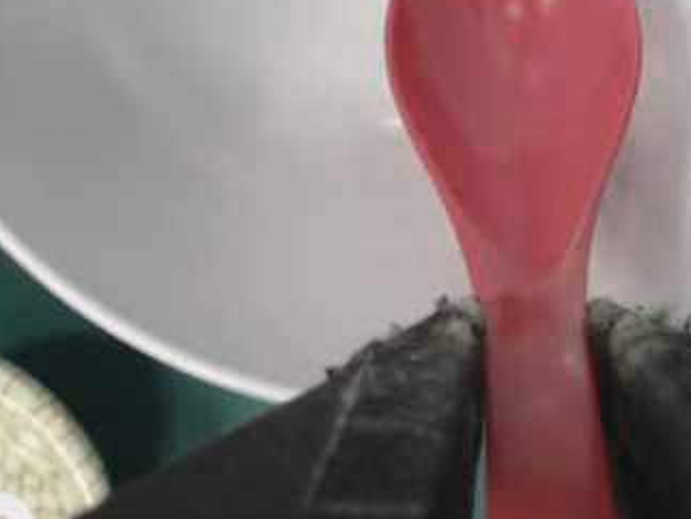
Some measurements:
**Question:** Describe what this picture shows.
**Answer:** A red spoon is held between dark, worn gripper fingers above a large pale round dish on a green surface, with part of a cream-coloured round object at the lower left.

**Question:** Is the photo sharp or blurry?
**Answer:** Rather blurry and soft.

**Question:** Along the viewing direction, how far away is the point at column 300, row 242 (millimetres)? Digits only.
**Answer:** 220

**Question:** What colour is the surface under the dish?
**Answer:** The surface is dark green.

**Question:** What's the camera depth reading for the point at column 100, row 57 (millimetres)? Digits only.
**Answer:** 223

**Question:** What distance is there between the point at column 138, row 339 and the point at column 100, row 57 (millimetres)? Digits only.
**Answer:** 51

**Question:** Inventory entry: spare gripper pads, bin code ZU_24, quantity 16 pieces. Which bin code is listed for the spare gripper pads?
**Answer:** The bin code listed is ZU_24.

